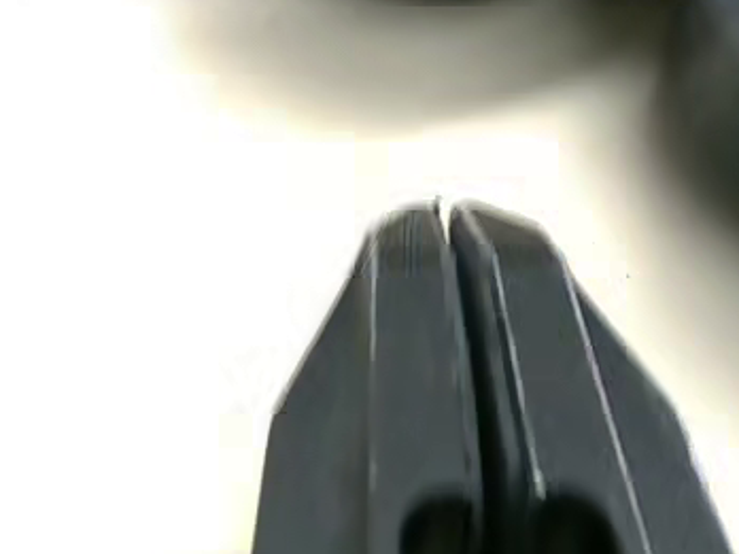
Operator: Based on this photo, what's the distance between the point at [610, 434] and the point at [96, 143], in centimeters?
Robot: ~8.7 cm
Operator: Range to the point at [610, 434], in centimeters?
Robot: About 6.0 cm from the camera.
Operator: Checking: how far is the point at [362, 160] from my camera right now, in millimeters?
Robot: Approximately 113 mm.
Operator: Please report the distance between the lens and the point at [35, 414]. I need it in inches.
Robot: Estimated at 4.1 in.
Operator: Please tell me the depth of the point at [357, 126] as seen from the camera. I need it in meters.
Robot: I'd estimate 0.116 m.
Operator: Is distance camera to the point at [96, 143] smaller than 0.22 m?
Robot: yep
